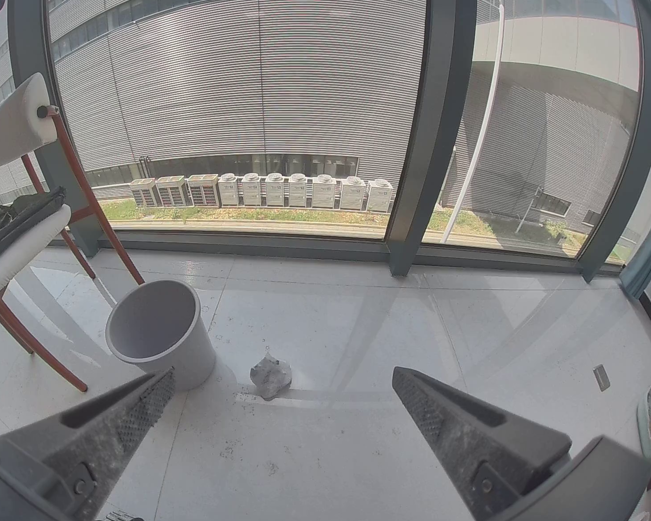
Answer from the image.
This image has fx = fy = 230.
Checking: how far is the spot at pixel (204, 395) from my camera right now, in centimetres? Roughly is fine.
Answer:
50 centimeters.
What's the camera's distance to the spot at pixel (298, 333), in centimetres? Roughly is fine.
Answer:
69 centimeters.
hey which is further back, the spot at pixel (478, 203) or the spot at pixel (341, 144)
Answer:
The spot at pixel (478, 203).
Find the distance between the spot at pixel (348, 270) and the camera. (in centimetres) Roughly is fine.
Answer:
93 centimeters.
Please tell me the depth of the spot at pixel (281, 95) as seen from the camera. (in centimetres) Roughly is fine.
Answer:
64 centimeters.
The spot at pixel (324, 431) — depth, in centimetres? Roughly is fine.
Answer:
49 centimeters.
